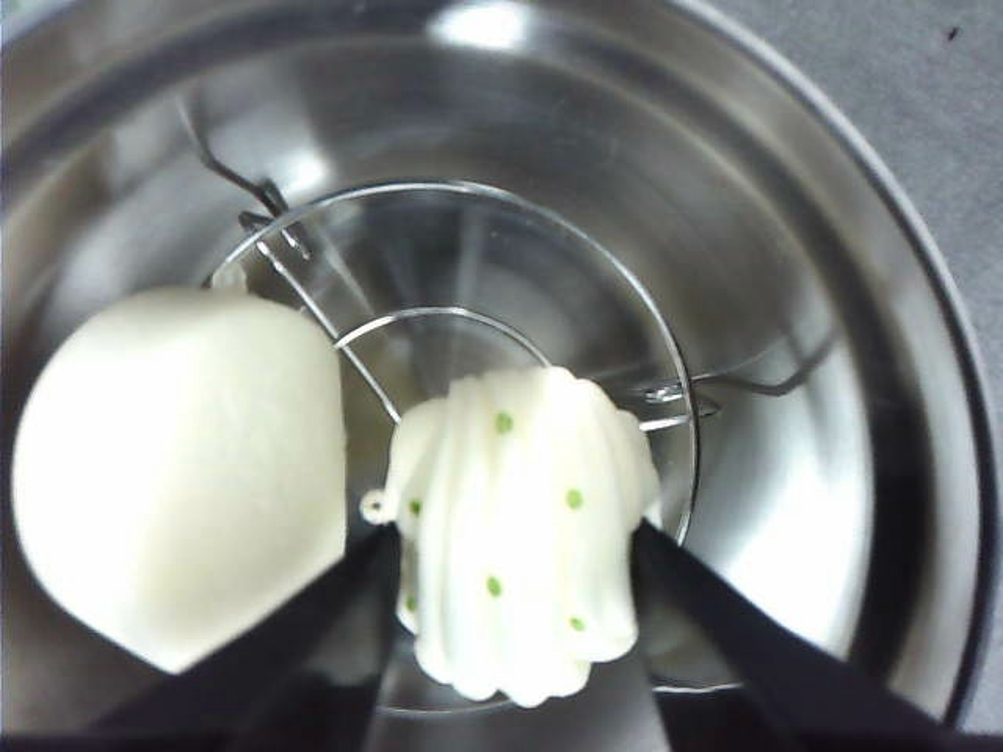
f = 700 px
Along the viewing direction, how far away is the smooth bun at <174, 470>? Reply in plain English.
Roughly 10.7 cm.
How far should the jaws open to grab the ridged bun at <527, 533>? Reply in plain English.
About 4.6 cm across.
